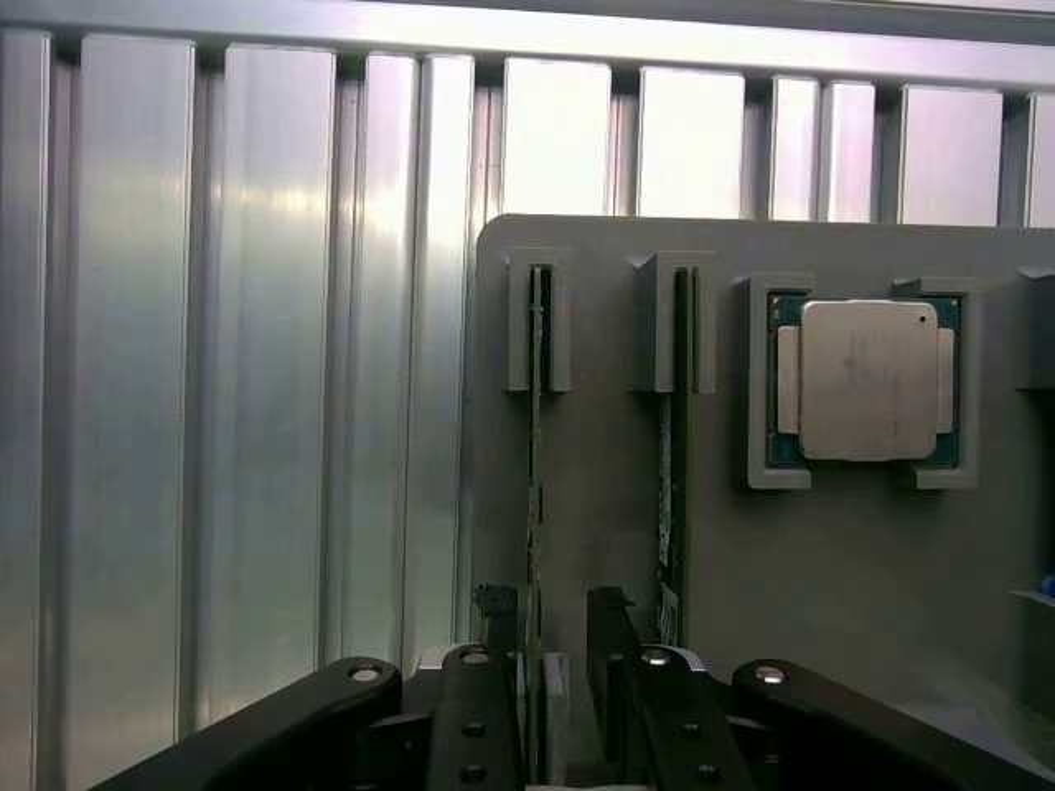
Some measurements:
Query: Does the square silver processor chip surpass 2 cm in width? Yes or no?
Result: yes
